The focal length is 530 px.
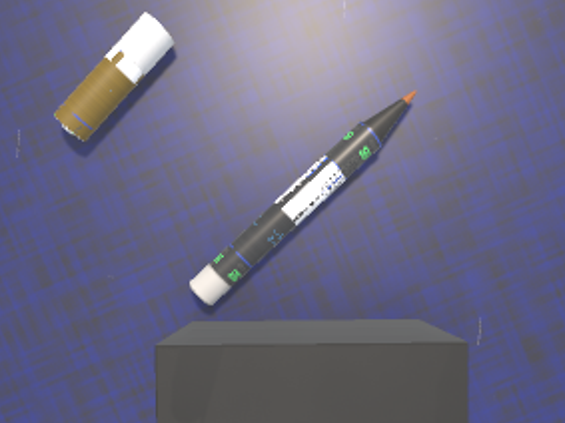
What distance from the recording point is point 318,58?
10.86 inches

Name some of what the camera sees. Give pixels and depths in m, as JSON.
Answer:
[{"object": "battery", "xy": [114, 76], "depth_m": 0.258}, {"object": "marker", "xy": [296, 204], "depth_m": 0.253}]

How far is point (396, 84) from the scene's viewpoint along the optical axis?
10.79 inches

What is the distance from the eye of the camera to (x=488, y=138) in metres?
0.27

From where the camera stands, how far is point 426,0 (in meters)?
0.28

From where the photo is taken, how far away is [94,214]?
0.27 m

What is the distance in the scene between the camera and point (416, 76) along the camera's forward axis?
0.27 meters

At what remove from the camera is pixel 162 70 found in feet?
0.91

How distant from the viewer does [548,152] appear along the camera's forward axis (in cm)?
27.0
